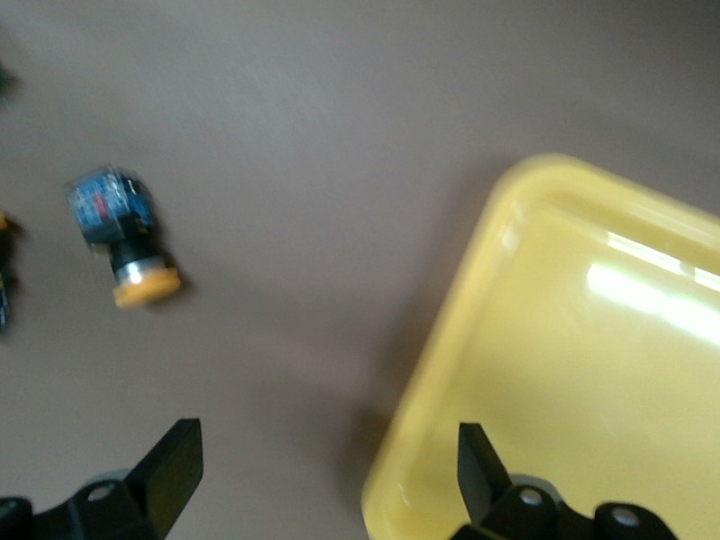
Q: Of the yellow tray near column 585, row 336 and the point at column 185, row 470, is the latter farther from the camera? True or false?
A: False
